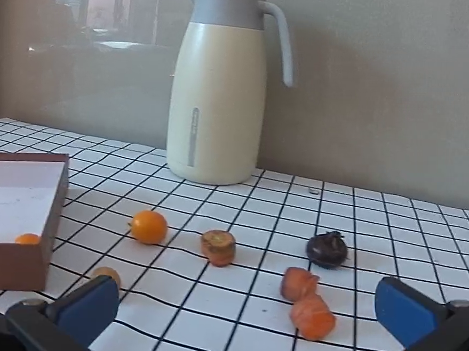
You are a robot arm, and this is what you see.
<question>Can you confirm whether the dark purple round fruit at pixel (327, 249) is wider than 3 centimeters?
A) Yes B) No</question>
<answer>A) Yes</answer>
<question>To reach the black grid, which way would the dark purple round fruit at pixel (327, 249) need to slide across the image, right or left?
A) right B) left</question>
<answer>A) right</answer>
